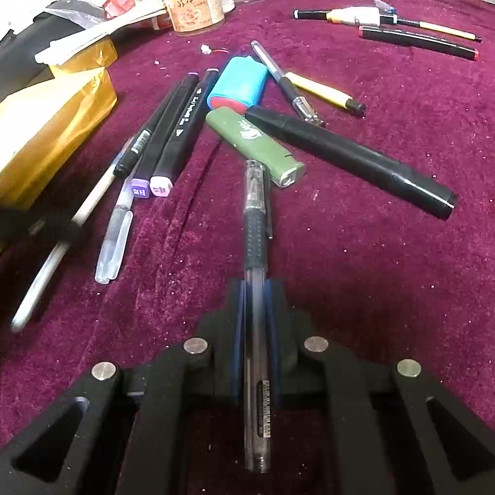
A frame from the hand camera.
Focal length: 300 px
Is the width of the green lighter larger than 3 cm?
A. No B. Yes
A
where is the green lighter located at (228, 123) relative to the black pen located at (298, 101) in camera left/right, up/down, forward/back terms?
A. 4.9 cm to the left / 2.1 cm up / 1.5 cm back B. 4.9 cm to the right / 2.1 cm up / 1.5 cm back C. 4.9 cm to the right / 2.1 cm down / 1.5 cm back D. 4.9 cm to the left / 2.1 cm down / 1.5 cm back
D
